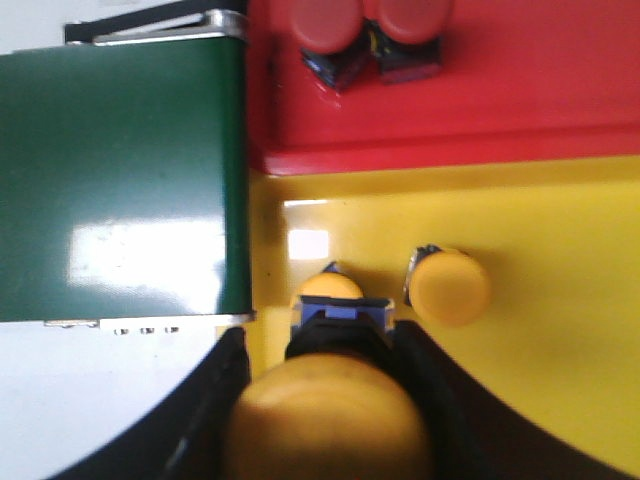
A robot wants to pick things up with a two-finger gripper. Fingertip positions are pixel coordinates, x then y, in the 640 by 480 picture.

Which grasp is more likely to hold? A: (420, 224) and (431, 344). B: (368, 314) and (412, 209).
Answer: A

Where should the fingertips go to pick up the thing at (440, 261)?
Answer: [[411, 330], [473, 237]]

